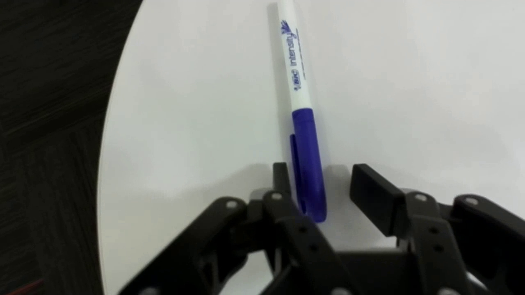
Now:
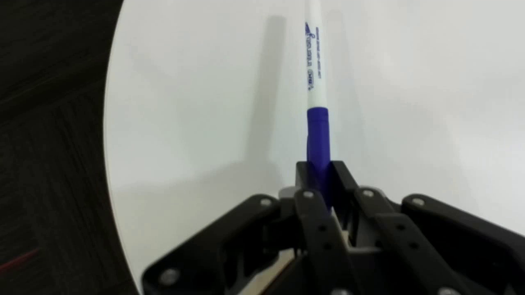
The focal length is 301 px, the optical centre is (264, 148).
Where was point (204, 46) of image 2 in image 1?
[221, 76]
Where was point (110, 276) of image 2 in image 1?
out of view
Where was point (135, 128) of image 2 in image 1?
[136, 171]
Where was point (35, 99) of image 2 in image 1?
[52, 125]
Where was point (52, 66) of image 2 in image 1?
[70, 93]
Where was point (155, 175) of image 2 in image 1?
[156, 229]
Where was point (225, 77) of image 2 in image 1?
[244, 113]
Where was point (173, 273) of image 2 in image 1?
on the gripper
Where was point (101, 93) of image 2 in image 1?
hidden
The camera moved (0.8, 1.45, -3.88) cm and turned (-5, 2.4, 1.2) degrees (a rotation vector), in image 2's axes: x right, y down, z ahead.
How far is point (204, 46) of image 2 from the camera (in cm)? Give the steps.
Match in image 1: (221, 76)
Lens distortion: small
Corrected for the turn = (221, 76) rotated by (5, -2.4, -1.2) degrees = (205, 48)
Disparity in y = 48 - 46 = 2 px, too small to triangulate
Depth by eye: about 22.2 cm
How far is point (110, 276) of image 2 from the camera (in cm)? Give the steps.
Match in image 1: out of view, so can't triangulate
Depth by eye: about 93.3 cm
